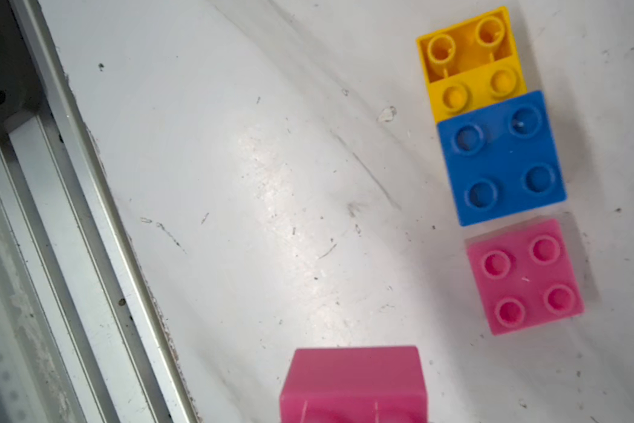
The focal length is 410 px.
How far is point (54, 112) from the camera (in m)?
0.202
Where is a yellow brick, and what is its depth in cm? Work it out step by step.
Position in the image: (470, 62)
Edge pixels: (426, 80), (516, 49)
Size in pixels = √((516 − 426)² + (80 − 49)²) = 95 px
Physical size ≈ 3.1 cm
Depth = focal length × physical size ÷ size in pixels = 410 × 3.1 ÷ 95 = 13.4 cm
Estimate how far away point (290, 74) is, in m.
0.173
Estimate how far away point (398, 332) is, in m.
0.170
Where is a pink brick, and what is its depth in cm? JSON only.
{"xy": [354, 400], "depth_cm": 7.8}
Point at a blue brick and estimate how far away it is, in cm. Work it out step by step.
Position in the image: (499, 147)
Edge pixels: (448, 171), (554, 145)
Size in pixels = √((554 − 448)² + (171 − 145)²) = 109 px
Physical size ≈ 3.0 cm
Depth = focal length × physical size ÷ size in pixels = 410 × 3.0 ÷ 109 = 11.3 cm
